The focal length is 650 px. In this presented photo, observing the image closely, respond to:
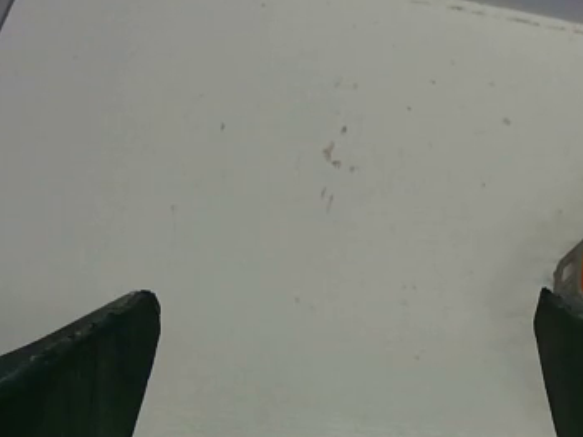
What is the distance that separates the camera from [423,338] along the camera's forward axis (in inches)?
19.40

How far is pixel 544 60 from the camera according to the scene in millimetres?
654

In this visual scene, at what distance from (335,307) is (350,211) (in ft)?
0.29

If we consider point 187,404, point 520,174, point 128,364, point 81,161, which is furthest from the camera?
point 520,174

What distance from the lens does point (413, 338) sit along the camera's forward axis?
49.2 centimetres

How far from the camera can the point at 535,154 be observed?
59.3 centimetres

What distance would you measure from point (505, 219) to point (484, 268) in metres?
0.06

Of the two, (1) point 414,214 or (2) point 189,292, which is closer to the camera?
(2) point 189,292

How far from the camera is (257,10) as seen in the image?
2.098ft

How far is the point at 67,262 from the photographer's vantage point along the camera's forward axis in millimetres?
496

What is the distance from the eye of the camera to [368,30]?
64.4cm

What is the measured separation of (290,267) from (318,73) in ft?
0.66

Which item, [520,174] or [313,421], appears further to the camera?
[520,174]

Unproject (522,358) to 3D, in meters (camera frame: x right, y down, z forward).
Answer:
(0.183, 0.111, 0.492)

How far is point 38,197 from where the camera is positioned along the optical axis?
51.9cm

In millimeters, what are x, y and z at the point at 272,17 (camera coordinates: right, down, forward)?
(-17, -195, 637)

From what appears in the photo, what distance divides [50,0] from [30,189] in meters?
0.20

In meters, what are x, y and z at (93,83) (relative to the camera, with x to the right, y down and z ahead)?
(-0.166, -0.115, 0.576)

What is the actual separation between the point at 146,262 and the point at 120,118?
13.5cm

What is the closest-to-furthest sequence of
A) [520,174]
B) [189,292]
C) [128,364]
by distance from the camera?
[128,364]
[189,292]
[520,174]

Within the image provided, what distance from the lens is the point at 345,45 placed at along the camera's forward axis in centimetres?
63.1

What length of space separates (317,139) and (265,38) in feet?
0.40
